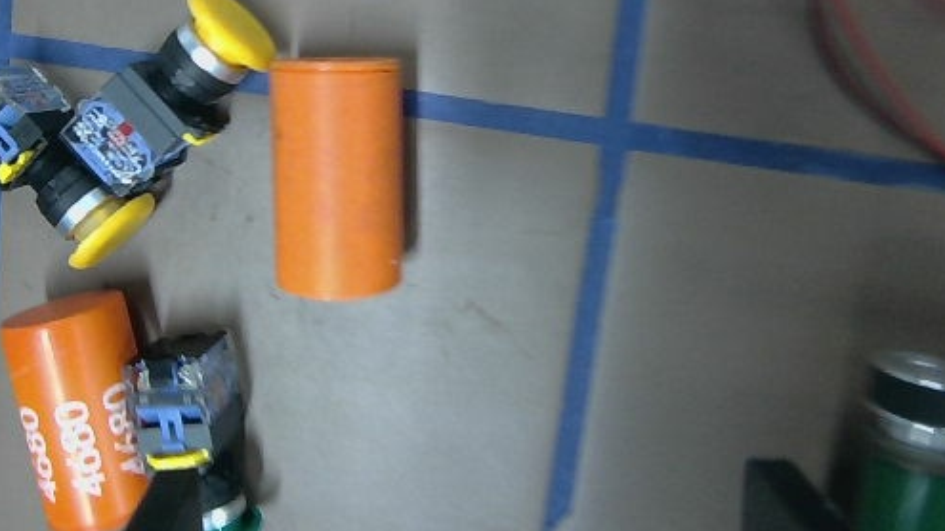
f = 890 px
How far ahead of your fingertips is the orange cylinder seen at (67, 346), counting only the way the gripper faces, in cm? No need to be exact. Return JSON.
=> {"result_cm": 16}
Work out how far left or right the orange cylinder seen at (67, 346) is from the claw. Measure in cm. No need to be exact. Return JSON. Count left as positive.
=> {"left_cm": 13}
